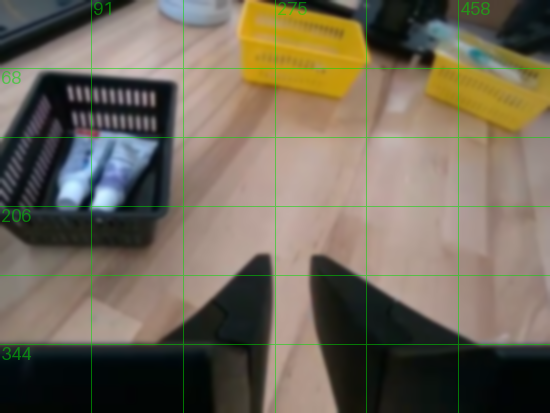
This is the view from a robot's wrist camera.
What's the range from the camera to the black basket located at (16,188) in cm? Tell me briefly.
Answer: 24.4 cm or so.
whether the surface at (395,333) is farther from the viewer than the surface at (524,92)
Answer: No.
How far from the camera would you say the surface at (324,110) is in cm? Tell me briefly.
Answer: Depth: 44.2 cm.
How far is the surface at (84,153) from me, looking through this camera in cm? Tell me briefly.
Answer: Maybe 29.8 cm.
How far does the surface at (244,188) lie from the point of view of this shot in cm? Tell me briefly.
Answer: The depth is 33.1 cm.
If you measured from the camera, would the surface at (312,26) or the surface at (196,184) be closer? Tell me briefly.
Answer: The surface at (196,184), it seems.
